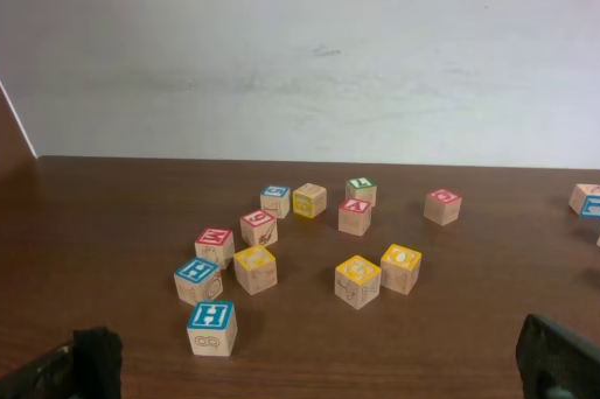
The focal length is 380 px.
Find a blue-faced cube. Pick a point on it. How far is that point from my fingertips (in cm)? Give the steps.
Where the fingertips would meet: at (304, 344), depth: about 9.5 cm
Blue-faced cube: at (199, 284), depth: about 33.3 cm
Ahead = object depth - fingertip depth = 33.3 - 9.5 = 23.8 cm
Right of the fingertips: about -9.5 cm
Down from the fingertips: about 3.1 cm
Straight-line distance = sqrt(ahead^2 + right^2 + down^2) = sqrt(23.8^2 + (-9.5)^2 + 3.1^2) = 25.8 cm
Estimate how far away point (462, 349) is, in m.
0.30
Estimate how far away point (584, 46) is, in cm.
51.5
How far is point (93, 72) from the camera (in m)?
0.60
